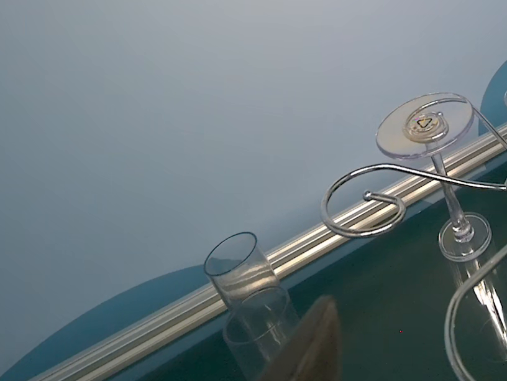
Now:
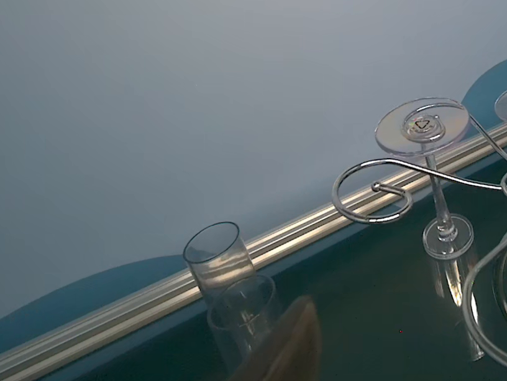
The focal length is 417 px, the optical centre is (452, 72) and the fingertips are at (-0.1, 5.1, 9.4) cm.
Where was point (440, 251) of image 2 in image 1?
[458, 252]
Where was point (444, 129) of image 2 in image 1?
[447, 126]
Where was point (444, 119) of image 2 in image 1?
[447, 115]
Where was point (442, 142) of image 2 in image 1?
[445, 140]
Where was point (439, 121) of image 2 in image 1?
[442, 118]
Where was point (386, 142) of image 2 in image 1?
[387, 146]
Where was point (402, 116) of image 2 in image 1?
[405, 116]
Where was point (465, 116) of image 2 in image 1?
[468, 111]
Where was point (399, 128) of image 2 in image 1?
[401, 129]
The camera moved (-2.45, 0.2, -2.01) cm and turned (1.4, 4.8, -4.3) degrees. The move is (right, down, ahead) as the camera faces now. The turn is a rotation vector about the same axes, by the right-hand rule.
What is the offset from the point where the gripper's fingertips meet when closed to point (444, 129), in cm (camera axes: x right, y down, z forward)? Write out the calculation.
In image 1: (447, 126)
Lens distortion: small
Corrected for the turn = (447, 126) rotated by (-1.4, -4.8, 4.3) degrees = (407, 135)
Parallax in x = 407 - 444 = -37 px
Pixels from centre = 407 - 452 = -45 px
Depth = (focal length * move right - pixels from centre * move ahead) / parallax = (417 * (-2.45) - (-45) * (-2.01)) / (-37) = (-1021.65 - 90.45) / (-37) = -1112.1 / (-37) = 30.1 cm
Right of the camera ~ -0.6 cm
Down from the camera ~ 3.8 cm
Offset = (right, down, depth) - fingertips = (-0.6, 3.8, 30.1) - (-0.1, 5.1, 9.4) = (-0.5, -1.3, 20.7) cm
Would the fingertips close on that exact spot? no
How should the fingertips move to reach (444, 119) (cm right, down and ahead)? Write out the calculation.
In image 1: (447, 115)
Lens distortion: small
Corrected for the turn = (447, 115) rotated by (-1.4, -4.8, 4.3) degrees = (408, 124)
Parallax in x = 408 - 444 = -36 px
Pixels from centre = 408 - 452 = -44 px
Depth = (focal length * move right - pixels from centre * move ahead) / parallax = (417 * (-2.45) - (-44) * (-2.01)) / (-36) = (-1021.65 - 88.44) / (-36) = -1110.09 / (-36) = 30.8 cm
Right of the camera ~ -0.6 cm
Down from the camera ~ 3.2 cm
Offset = (right, down, depth) - fingertips = (-0.6, 3.2, 30.8) - (-0.1, 5.1, 9.4) = (-0.5, -1.9, 21.4) cm
Would the fingertips close on that exact spot? no
